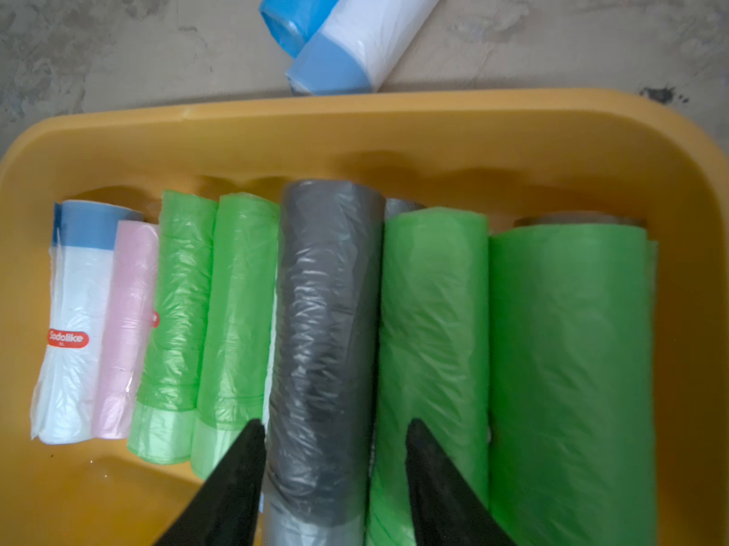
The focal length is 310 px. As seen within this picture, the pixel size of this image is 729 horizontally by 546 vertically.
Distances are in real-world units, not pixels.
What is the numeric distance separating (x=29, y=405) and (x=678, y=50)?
0.44 m

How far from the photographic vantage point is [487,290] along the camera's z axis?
0.12 metres

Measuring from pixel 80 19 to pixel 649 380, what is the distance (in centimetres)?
44.8

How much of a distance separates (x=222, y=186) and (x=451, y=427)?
0.20 meters

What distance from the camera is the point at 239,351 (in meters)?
0.16

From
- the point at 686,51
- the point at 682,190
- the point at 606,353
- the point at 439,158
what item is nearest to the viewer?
the point at 606,353

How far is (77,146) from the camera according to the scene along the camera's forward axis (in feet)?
0.55

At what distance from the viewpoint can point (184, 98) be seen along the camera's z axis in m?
0.23

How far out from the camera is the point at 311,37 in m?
0.18

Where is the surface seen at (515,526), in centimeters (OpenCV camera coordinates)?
(5.0, 8.0, 10.9)

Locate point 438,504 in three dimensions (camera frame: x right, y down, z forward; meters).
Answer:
(0.017, 0.050, 0.073)

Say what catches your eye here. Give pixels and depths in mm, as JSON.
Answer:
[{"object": "grey roll", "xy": [323, 307], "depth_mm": 115}]

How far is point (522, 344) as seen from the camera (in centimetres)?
11.2

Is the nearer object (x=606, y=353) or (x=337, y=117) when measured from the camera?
(x=606, y=353)

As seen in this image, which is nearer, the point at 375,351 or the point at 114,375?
the point at 375,351

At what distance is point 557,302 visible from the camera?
4.15 inches

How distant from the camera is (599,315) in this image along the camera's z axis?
4.04 inches

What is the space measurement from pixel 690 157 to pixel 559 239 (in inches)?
2.15
